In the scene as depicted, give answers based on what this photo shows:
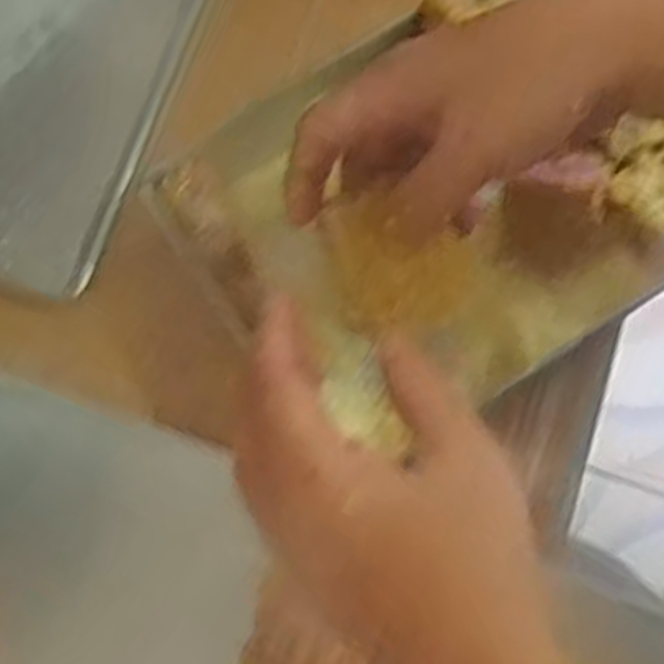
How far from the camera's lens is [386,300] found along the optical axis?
0.37m

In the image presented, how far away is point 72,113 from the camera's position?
0.48 m

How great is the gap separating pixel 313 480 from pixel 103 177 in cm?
23.9

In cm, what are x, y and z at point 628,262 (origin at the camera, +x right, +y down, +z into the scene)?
(12.6, -3.0, 42.4)

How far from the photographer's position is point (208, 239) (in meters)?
0.41

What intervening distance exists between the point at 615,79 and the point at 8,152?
295 millimetres

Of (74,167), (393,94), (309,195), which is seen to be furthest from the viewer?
(74,167)

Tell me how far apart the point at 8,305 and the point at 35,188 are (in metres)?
0.06

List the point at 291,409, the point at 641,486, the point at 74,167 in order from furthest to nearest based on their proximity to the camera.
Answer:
the point at 641,486, the point at 74,167, the point at 291,409

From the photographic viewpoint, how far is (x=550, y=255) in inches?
16.98

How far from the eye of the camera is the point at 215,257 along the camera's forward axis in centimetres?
40.7

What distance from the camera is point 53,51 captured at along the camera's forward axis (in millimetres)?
495

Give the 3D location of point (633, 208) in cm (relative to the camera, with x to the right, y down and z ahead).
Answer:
(12.9, -5.3, 42.4)

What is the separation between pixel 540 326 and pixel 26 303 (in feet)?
0.73

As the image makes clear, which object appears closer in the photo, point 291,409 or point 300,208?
point 291,409

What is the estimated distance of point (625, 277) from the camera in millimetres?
425

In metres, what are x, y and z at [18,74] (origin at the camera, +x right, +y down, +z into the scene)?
(-0.156, -0.128, 0.489)

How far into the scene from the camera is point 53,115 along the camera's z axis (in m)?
0.48

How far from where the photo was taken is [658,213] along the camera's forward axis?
16.52 inches

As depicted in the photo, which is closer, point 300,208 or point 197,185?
point 300,208

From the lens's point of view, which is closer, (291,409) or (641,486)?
(291,409)

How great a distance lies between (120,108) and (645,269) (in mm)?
257

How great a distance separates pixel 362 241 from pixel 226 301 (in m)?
0.07
